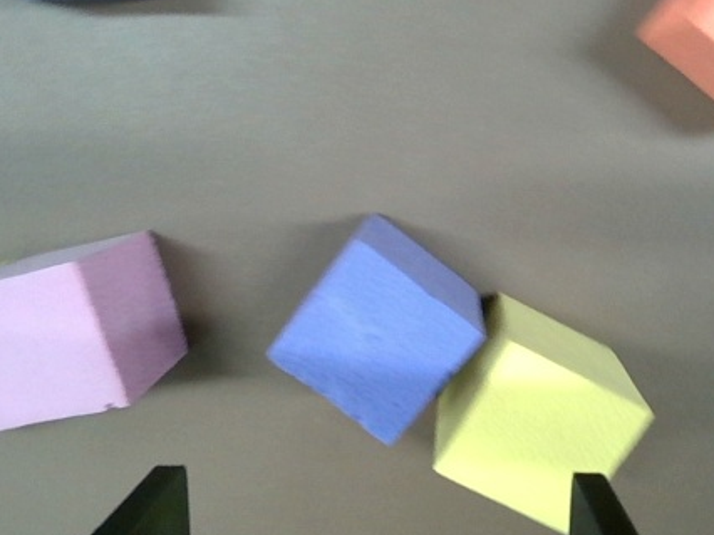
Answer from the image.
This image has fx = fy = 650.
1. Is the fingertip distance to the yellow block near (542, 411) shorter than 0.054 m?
no
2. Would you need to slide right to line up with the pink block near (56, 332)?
no
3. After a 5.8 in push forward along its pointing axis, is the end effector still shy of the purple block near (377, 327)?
no
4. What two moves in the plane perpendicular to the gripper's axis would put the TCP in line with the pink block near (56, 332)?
left 127 mm and up 27 mm
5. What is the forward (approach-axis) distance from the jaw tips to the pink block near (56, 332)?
roughly 81 mm
